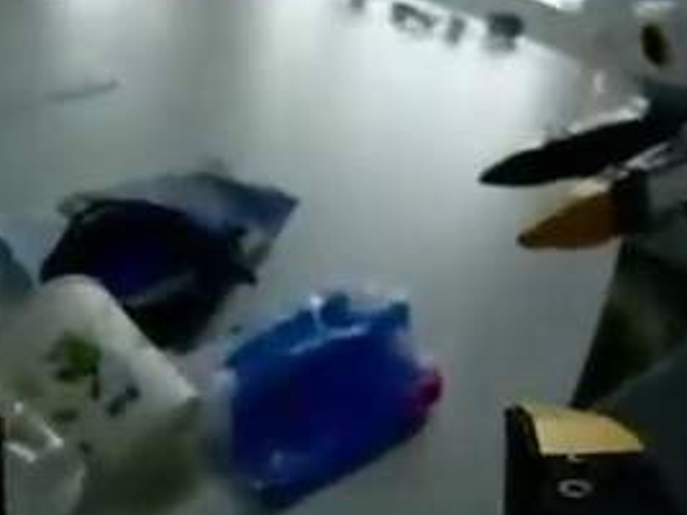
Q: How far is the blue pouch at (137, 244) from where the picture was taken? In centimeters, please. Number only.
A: 33.6
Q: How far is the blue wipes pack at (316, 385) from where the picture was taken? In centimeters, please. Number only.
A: 28.3
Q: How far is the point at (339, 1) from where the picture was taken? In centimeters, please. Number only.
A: 142.2
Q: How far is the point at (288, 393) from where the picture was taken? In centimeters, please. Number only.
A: 27.1
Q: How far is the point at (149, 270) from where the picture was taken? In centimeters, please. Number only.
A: 33.0
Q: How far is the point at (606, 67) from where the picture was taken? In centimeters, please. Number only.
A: 159.1
